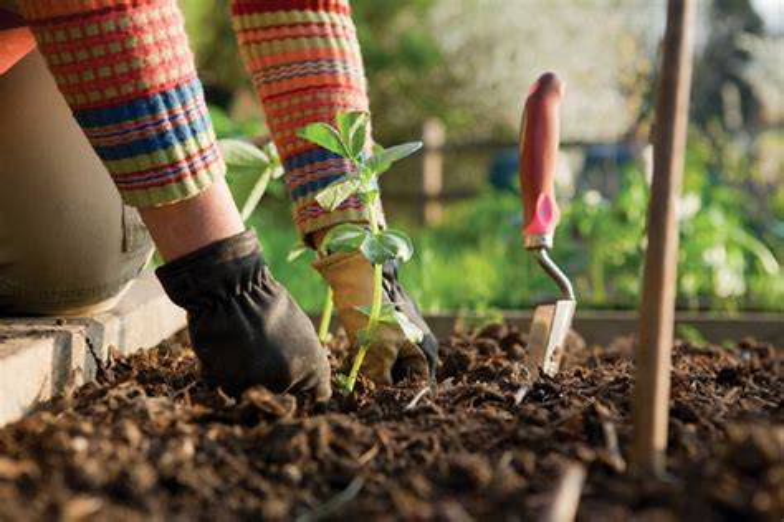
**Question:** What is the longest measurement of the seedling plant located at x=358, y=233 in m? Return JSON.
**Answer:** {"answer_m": 0.21}

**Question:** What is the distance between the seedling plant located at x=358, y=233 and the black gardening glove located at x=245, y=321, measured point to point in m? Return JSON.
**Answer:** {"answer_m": 0.11}

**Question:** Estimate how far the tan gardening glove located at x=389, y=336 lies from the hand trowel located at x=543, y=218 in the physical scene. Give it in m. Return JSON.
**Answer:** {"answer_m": 0.16}

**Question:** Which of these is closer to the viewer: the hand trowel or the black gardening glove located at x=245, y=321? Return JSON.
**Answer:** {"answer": "black gardening glove"}

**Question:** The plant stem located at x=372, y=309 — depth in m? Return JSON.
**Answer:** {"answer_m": 1.25}

